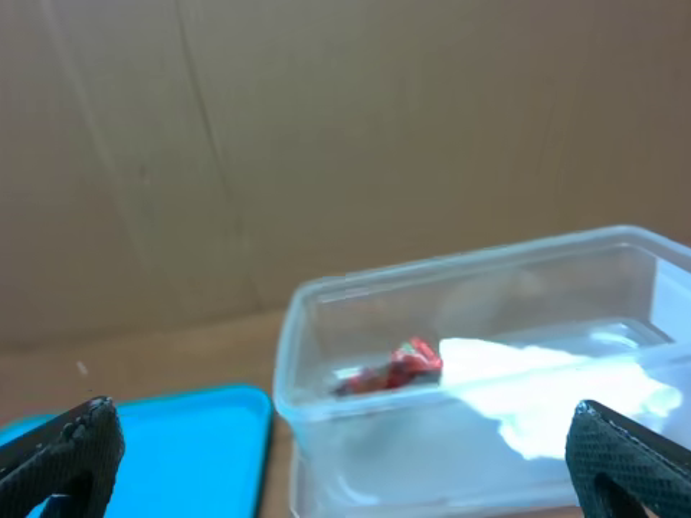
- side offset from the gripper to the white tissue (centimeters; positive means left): -11.8
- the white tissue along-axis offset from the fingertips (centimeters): 15.4
